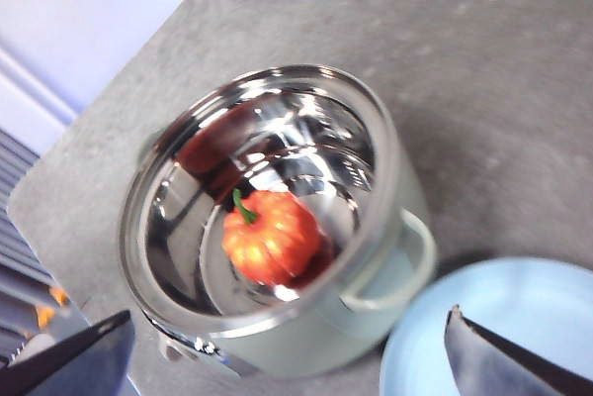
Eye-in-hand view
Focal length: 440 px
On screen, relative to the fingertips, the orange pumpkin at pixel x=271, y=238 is higher.
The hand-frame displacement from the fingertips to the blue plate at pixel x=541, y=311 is 189 mm to the right, 103 mm down and 179 mm forward.
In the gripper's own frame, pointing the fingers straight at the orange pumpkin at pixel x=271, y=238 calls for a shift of 15 mm to the left and 56 mm down.
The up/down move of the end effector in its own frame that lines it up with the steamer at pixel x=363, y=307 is 69 mm down.
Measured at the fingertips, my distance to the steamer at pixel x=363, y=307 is 152 mm.
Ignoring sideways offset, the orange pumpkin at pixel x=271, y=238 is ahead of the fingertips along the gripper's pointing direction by 211 mm.
